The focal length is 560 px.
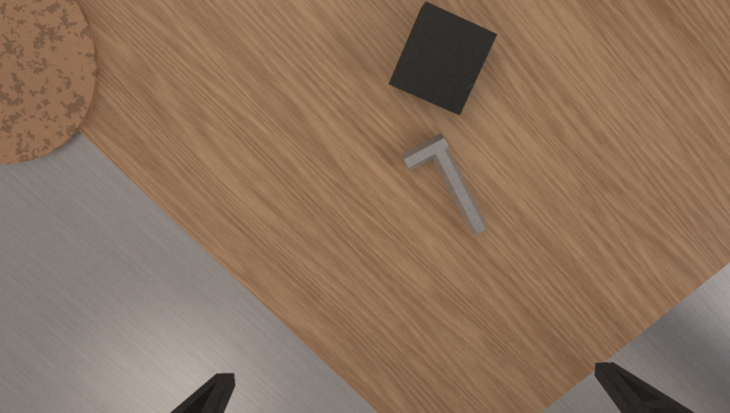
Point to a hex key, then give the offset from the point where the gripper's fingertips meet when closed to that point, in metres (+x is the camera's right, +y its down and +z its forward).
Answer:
(450, 178), offset (0.024, -0.064, 0.084)

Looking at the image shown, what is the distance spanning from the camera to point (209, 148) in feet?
0.843

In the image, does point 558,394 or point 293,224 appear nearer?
point 293,224

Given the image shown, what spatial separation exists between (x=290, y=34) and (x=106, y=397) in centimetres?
20.5

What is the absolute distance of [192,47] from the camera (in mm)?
247

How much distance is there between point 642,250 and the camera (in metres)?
0.269

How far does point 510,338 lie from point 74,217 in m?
0.221

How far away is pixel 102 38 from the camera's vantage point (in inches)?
9.68

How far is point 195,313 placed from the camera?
0.906 feet

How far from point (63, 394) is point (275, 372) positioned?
4.33 inches

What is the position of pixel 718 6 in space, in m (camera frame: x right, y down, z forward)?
(0.155, -0.088, 0.244)

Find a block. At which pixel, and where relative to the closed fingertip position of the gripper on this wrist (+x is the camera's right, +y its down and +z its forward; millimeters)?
(442,58), offset (17, -112, 62)

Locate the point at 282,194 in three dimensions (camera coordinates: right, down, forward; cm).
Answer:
(-3.9, -0.5, 26.2)

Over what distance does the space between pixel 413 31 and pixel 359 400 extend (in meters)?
0.183

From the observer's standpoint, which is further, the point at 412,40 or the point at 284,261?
the point at 284,261

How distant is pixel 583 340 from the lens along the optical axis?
27.9 cm

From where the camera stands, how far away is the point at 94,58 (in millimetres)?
244

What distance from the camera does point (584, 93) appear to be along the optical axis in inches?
9.92
